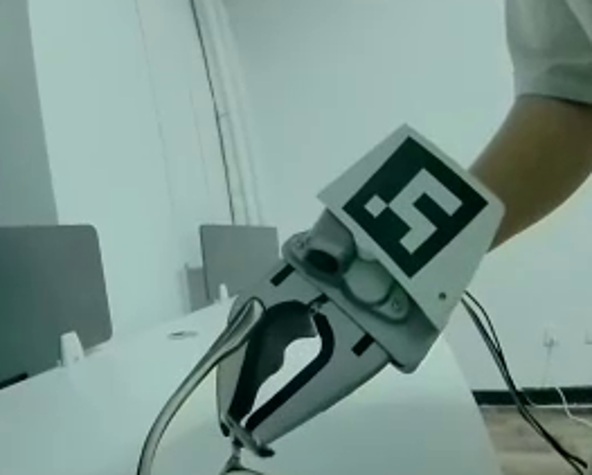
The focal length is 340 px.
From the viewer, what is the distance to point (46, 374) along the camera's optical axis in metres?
0.421

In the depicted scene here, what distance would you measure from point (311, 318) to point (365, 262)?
50mm

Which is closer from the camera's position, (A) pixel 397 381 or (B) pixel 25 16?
(A) pixel 397 381

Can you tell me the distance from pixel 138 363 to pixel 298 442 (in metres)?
0.339

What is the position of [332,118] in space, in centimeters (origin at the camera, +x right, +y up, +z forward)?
(20.1, 60.3, 186.7)

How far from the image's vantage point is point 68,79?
70.5 centimetres

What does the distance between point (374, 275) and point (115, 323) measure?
716mm

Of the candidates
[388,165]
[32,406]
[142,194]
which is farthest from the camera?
[142,194]

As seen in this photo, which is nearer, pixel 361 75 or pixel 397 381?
pixel 397 381

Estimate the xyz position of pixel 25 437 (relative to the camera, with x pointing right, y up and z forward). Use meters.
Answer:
(-0.261, -0.202, 0.228)

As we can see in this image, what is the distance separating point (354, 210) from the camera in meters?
0.200

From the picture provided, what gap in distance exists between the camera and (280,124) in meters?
1.913

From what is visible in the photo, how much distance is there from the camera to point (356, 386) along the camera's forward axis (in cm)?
19.7

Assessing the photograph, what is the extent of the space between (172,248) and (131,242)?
0.739 ft

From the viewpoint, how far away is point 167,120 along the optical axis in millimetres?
1194

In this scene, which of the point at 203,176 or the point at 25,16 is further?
the point at 203,176

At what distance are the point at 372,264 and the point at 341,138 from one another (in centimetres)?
174.5

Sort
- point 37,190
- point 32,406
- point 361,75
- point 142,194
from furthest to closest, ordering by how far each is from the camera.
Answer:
1. point 361,75
2. point 142,194
3. point 37,190
4. point 32,406

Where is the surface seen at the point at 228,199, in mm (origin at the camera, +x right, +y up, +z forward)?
(-310, 188, 1660)

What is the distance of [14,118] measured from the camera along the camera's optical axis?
0.616 meters

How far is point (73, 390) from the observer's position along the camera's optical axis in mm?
365

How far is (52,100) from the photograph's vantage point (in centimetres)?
63.7

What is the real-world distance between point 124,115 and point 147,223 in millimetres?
334
